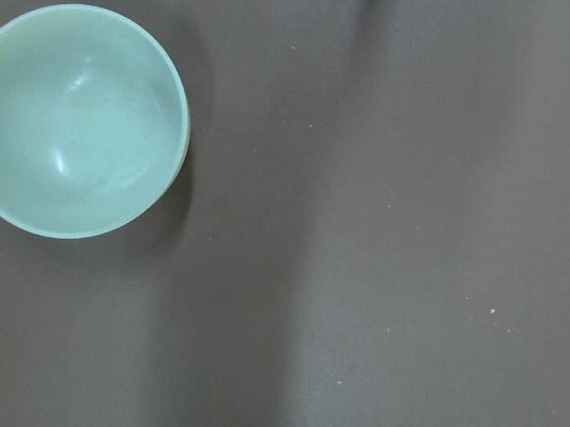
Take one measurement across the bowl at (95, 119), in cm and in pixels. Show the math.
Actual span ≈ 13.2 cm
Opposite edges: (94, 6), (94, 235)
Apparent span = 235 - 6 = 229 px
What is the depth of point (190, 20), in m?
0.34
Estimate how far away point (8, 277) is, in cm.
33.3
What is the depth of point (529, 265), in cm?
33.7
